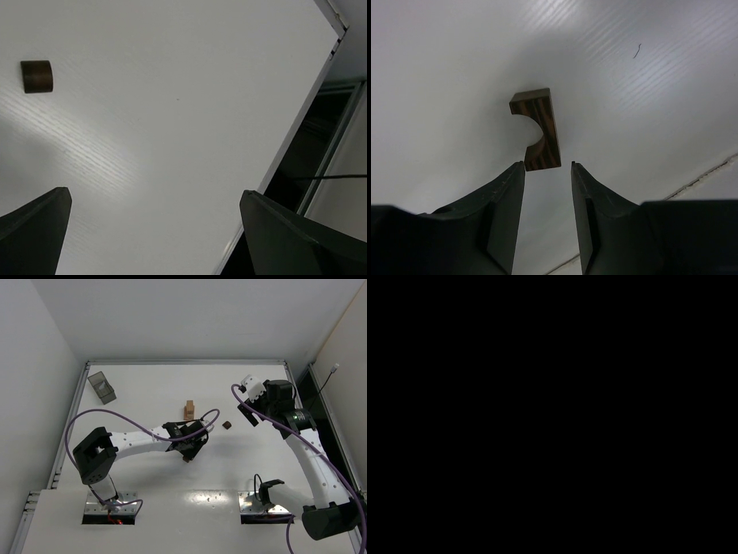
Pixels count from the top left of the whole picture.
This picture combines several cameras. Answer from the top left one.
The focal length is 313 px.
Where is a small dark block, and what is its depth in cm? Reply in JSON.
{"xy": [36, 76], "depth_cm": 33.1}
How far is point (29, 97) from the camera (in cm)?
34.2
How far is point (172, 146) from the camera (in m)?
0.427
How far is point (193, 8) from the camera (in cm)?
42.4
